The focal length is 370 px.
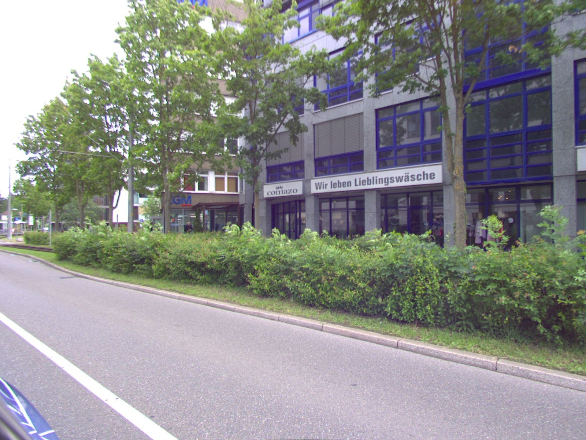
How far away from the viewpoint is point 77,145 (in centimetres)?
3108

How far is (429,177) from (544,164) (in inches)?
156

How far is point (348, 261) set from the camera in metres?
6.06

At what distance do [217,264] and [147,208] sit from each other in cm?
5867

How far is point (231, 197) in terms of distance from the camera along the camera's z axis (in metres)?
32.8

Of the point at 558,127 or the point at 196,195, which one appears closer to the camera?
the point at 558,127

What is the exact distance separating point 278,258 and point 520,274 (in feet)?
14.4

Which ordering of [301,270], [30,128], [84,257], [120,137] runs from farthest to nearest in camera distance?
[30,128], [120,137], [84,257], [301,270]

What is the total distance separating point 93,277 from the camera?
12.2 m

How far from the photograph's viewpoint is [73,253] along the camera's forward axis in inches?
615

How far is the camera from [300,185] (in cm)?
1972

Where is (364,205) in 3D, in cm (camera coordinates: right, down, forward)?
(419, -82, 2124)

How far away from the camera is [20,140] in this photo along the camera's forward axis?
115ft

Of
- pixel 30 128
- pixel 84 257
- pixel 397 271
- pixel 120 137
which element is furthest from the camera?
pixel 30 128

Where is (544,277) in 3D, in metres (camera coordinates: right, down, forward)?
(2.84, 0.63, 4.02)

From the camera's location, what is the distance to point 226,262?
847cm

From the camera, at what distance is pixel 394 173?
52.1ft

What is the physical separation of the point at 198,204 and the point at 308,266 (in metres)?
27.0

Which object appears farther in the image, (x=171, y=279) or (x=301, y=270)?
(x=171, y=279)

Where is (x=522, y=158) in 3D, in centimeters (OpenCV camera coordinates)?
(849, -222, 1318)

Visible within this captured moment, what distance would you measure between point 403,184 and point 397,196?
12.3 feet

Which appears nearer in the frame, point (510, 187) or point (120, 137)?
point (510, 187)

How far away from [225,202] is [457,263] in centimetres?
2869
